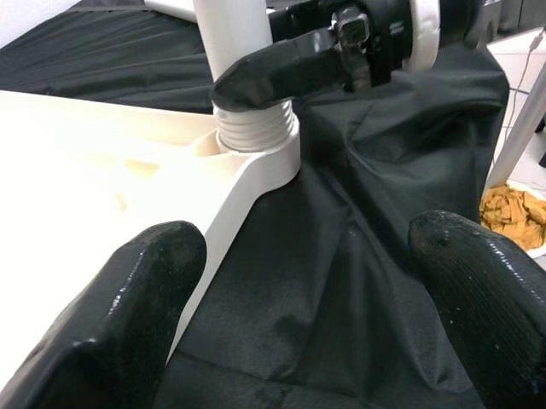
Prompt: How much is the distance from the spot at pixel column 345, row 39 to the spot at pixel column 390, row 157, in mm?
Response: They're about 94 mm apart.

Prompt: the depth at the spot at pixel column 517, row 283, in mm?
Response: The spot at pixel column 517, row 283 sits about 61 mm away.

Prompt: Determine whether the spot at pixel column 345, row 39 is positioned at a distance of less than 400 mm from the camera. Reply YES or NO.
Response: YES

